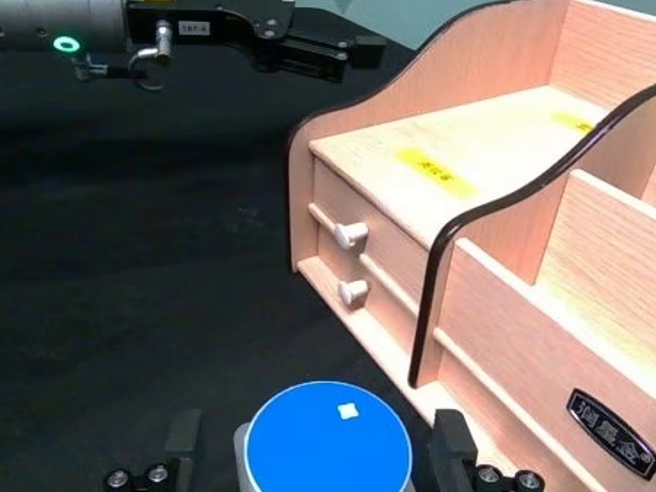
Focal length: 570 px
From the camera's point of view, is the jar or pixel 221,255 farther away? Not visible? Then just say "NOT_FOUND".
Pixel 221,255.
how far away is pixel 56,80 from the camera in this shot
22.9 inches.
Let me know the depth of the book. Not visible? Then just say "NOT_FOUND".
NOT_FOUND
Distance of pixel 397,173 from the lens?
10.7 inches.
